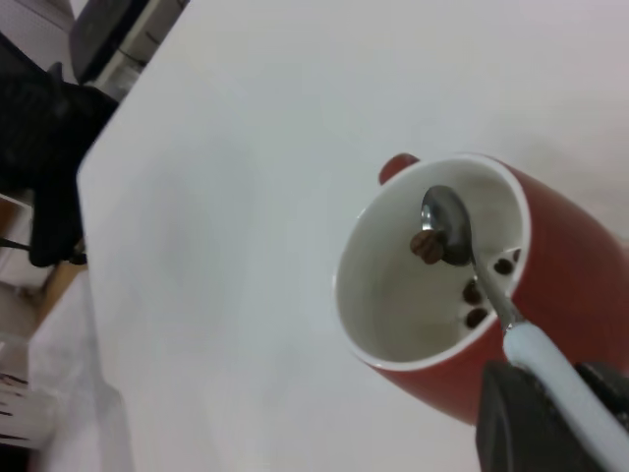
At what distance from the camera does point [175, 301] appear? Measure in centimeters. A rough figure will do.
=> That's 49 centimeters.
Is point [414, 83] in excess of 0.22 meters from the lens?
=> Yes.
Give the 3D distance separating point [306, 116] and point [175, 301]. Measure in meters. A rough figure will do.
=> 0.18 meters or so.
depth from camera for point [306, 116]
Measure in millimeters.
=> It's about 446 millimeters away.
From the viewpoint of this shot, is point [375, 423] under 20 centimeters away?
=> No.
